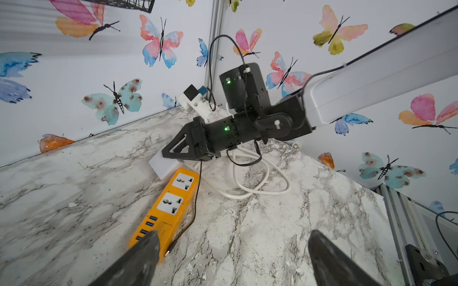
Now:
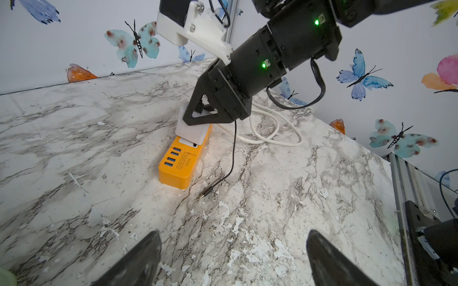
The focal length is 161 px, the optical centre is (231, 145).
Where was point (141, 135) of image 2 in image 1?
[118, 213]
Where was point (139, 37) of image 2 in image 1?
[119, 96]
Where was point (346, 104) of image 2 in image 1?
[332, 138]
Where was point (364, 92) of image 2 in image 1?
[347, 128]
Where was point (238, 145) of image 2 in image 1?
[226, 205]
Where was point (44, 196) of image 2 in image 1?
out of view
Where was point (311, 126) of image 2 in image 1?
[300, 166]
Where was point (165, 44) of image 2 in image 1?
[147, 97]
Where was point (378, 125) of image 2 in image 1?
[365, 157]
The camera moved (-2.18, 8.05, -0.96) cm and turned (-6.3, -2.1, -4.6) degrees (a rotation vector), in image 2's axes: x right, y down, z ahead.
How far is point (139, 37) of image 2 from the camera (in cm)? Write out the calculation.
Same point in image 1: (119, 96)
Lens distortion: small, but non-square pixels can throw off triangulation
Depth: about 43.9 cm
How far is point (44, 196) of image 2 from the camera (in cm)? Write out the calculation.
Same point in image 1: out of view, so can't triangulate
Depth: about 20.3 cm
